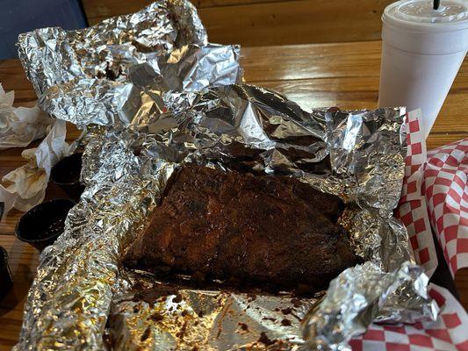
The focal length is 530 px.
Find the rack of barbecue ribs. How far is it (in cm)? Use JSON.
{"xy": [244, 231], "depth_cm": 49.4}
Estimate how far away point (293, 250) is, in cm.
48.0
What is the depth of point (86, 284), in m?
0.46
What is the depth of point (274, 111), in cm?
57.4
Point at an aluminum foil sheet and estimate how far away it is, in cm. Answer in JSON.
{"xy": [142, 86], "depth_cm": 67.4}
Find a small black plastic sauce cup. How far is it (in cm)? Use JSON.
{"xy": [44, 223], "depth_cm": 53.8}
